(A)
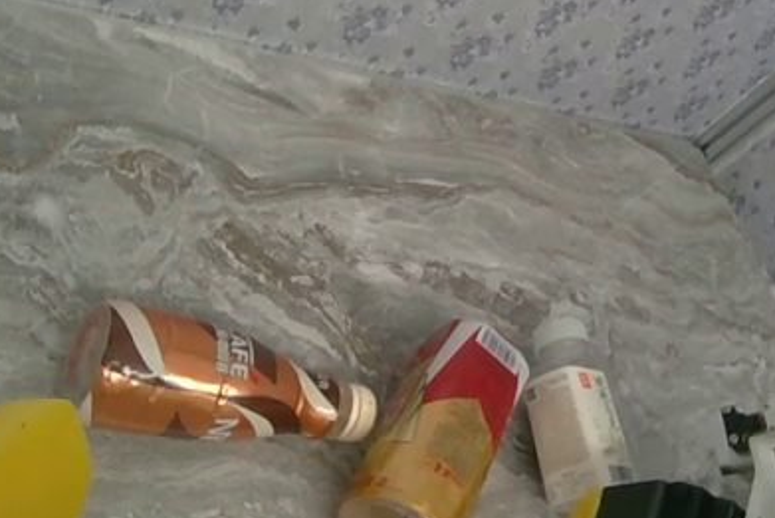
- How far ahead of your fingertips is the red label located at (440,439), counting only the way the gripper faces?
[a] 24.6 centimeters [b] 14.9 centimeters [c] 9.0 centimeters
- a
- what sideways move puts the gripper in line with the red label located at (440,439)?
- left 1.4 centimeters
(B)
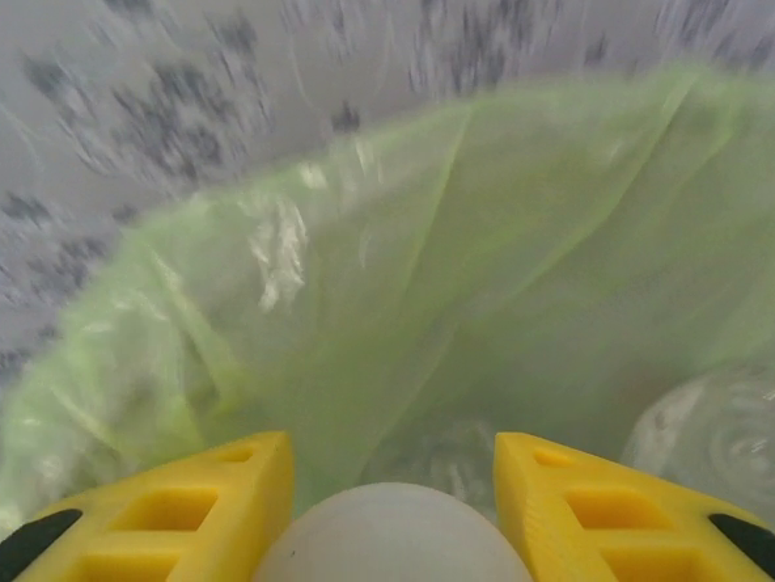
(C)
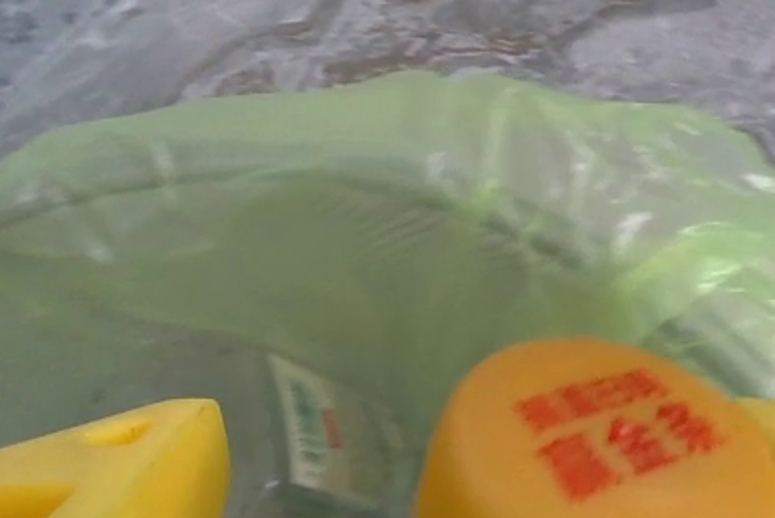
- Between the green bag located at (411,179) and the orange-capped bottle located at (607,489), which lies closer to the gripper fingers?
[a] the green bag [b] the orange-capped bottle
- b
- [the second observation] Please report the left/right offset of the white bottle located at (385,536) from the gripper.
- left 0.1 centimeters
